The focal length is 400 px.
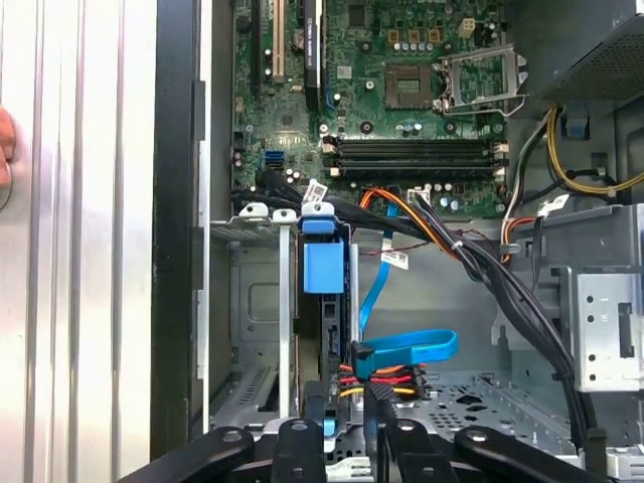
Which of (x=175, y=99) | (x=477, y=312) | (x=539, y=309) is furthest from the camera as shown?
(x=477, y=312)

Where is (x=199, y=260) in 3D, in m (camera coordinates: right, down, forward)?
(-0.061, 0.006, 0.200)

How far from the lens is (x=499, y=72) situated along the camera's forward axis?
35.8cm

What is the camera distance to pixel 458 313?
1.207 ft

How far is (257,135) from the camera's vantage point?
35.6 centimetres

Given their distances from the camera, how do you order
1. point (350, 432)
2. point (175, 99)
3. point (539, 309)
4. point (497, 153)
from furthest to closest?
point (497, 153) > point (539, 309) > point (350, 432) > point (175, 99)

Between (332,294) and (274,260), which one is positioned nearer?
(332,294)

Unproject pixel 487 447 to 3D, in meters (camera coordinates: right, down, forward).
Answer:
(0.043, 0.051, 0.101)

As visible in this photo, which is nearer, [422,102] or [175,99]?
[175,99]

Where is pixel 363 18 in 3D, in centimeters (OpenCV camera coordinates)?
(4.0, -21.0, 36.3)

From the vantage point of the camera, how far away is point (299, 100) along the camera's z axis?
1.177ft

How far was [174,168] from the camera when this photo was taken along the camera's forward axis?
0.646 feet

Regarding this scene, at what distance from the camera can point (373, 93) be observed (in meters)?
0.36

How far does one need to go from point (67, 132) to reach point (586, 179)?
48.9cm

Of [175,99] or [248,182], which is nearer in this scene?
[175,99]

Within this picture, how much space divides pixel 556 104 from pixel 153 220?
1.099 feet

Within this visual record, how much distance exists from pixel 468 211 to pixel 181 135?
25.6 centimetres

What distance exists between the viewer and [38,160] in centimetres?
37.6

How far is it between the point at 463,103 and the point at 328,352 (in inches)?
10.39

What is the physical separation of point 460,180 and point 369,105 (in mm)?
106

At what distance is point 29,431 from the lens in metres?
0.36

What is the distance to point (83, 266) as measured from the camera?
0.37 meters

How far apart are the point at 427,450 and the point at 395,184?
0.28m
